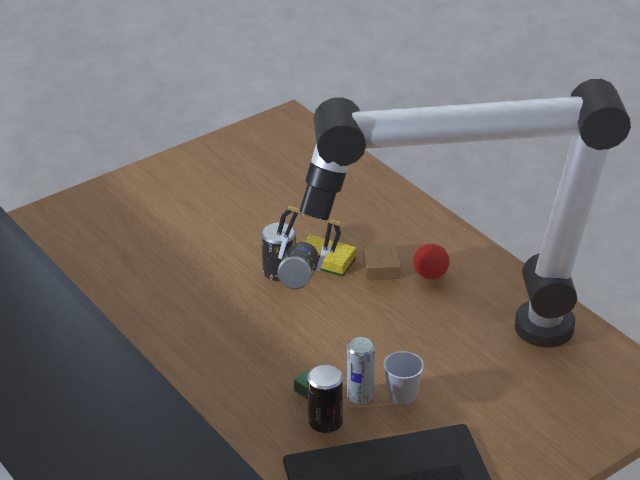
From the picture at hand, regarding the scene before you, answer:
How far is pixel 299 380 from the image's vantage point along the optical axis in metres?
2.673

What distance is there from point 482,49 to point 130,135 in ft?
4.452

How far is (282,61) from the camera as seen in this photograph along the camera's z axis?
500.1cm

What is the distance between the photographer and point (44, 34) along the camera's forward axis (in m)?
5.179

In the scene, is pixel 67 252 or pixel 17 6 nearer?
pixel 67 252

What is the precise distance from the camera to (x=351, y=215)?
315.6 cm

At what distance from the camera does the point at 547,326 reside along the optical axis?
2.783 meters

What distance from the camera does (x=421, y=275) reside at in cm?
294.9

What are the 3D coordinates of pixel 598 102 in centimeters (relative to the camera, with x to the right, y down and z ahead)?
(50.1, -24.7, 247.3)

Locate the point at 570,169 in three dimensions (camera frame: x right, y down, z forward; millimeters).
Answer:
(469, -132, 2573)

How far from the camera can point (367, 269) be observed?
9.669 ft

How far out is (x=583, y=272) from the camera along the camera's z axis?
4008 millimetres

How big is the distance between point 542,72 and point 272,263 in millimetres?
2276

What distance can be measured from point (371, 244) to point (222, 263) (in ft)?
1.082

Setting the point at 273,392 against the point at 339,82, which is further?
the point at 339,82

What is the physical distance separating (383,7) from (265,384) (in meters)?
2.894

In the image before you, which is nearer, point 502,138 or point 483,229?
point 502,138
